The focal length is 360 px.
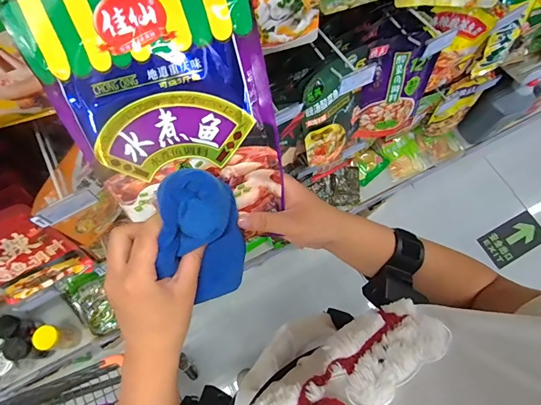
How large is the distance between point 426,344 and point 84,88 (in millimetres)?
324

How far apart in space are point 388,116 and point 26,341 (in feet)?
4.013

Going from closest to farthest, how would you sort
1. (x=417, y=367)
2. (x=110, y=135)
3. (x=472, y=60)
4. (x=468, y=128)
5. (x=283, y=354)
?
(x=417, y=367)
(x=110, y=135)
(x=283, y=354)
(x=472, y=60)
(x=468, y=128)

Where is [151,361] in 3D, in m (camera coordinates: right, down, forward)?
(-0.099, 0.133, 0.301)

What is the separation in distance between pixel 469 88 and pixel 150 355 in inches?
53.20

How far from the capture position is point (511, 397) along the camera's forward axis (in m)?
0.204

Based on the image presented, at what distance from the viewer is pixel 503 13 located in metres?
0.868

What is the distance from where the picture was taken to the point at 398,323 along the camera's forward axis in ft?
0.912

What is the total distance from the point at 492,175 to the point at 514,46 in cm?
79.0

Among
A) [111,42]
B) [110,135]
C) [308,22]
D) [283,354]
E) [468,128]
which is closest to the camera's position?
[111,42]

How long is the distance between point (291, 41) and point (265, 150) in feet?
1.188

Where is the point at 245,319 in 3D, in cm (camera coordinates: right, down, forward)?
(-9.7, 46.1, 142.0)

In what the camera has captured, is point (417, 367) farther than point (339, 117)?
No

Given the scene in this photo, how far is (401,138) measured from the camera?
1.475 m

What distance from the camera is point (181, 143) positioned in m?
0.315

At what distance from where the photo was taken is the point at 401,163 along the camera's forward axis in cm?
146.1

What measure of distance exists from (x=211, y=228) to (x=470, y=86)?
4.194 feet

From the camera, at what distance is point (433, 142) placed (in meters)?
1.466

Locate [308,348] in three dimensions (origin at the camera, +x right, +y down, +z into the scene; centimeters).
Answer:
(5.0, 19.1, 47.3)

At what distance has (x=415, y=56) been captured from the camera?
0.836 metres

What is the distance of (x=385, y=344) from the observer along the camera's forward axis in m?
0.266

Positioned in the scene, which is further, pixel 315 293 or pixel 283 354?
pixel 315 293

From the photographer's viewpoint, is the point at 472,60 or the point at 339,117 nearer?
the point at 339,117
